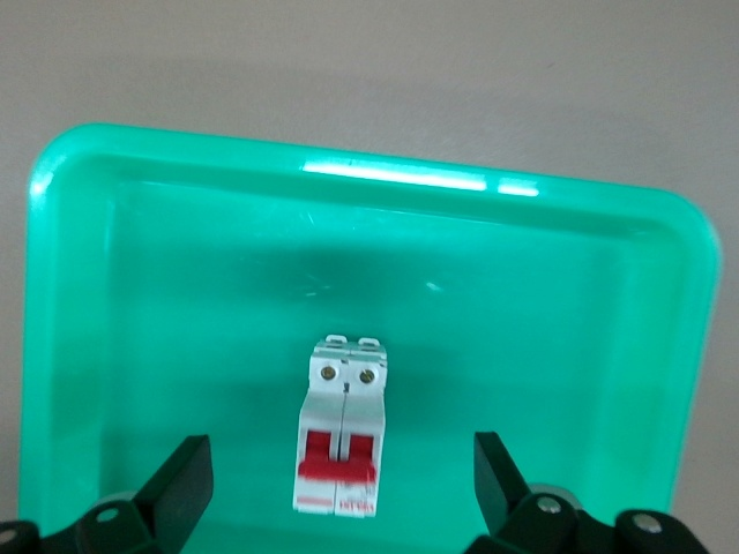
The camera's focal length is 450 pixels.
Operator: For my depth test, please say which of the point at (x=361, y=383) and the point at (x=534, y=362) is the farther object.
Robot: point at (x=534, y=362)
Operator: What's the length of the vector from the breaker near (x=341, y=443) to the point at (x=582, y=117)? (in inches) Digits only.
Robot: 8
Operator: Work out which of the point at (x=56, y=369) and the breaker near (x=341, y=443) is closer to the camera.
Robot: breaker near (x=341, y=443)
